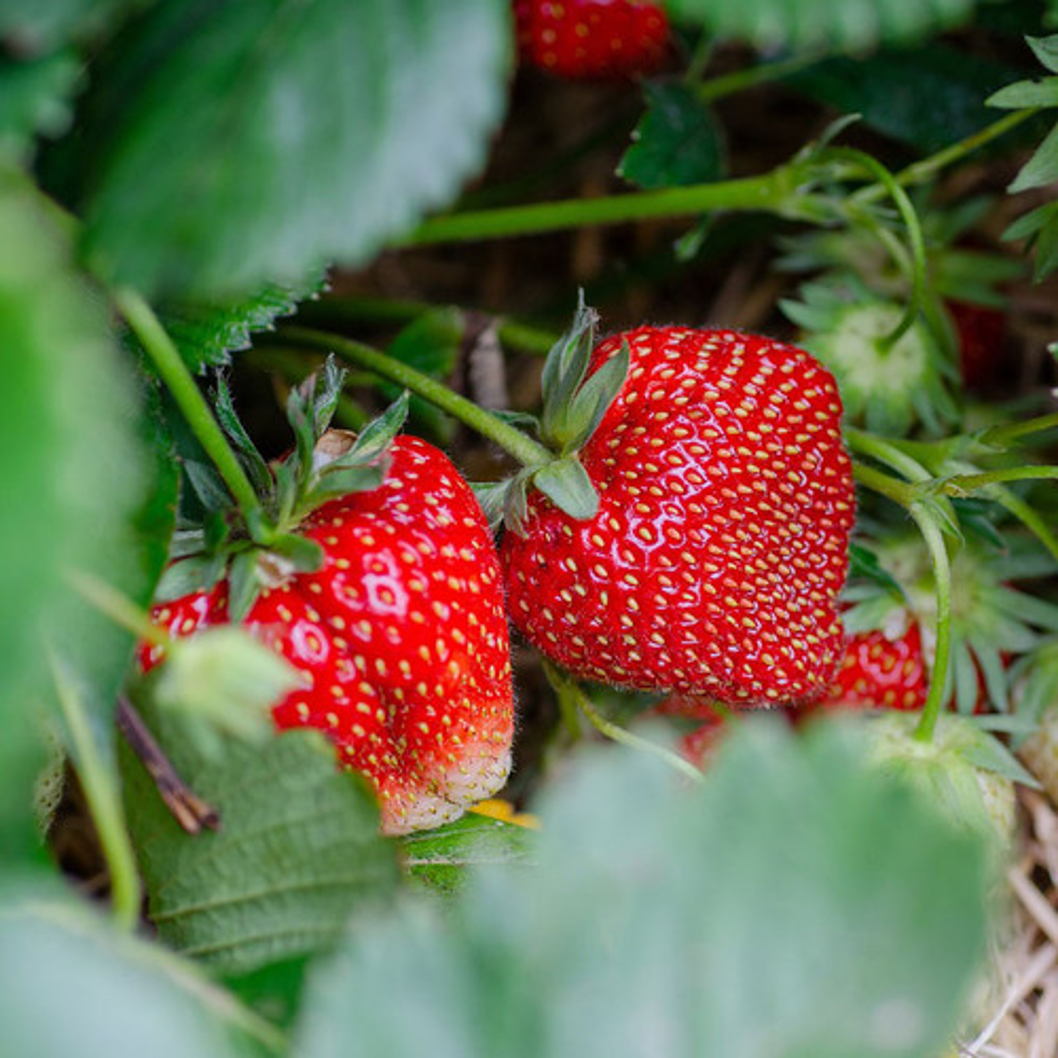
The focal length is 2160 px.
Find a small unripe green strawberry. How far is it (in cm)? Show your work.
Location: (951, 771)
Opposite edges: (874, 716), (1014, 817)
Size in the image = sqrt((1014 - 874)^2 + (817 - 716)^2) = 173 px
Actual size: about 1.9 cm
Distance = focal length * actual size / size in the image = 2160 * 1.9 / 173 = 23.7 cm
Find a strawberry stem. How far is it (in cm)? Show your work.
Location: (635, 208)
Opposite edges: (407, 238), (813, 195)
Size in the image = sqrt((813 - 407)^2 + (238 - 195)^2) = 408 px
Actual size: about 5.0 cm
Distance = focal length * actual size / size in the image = 2160 * 5.0 / 408 = 26.5 cm
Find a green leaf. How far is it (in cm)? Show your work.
Location: (259, 849)
Opposite edges: (134, 836), (394, 862)
Size in the image = sqrt((394 - 134)^2 + (862 - 836)^2) = 261 px
Actual size: about 2.3 cm
Distance = focal length * actual size / size in the image = 2160 * 2.3 / 261 = 19.0 cm
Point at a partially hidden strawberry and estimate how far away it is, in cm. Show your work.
Location: (388, 635)
Opposite edges: (324, 436), (451, 817)
Size in the image = sqrt((451 - 324)^2 + (817 - 436)^2) = 402 px
Actual size: about 3.8 cm
Distance = focal length * actual size / size in the image = 2160 * 3.8 / 402 = 20.4 cm
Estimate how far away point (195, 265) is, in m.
0.168
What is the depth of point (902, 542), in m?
0.258
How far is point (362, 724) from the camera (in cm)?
20.6
